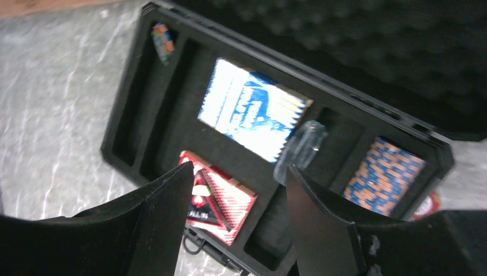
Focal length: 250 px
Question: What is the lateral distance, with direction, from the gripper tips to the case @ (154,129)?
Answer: 10.5 cm to the left

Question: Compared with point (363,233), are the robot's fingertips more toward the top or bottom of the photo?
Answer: top

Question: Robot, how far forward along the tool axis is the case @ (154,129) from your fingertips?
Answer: around 11.3 cm

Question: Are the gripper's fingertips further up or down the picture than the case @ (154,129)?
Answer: down

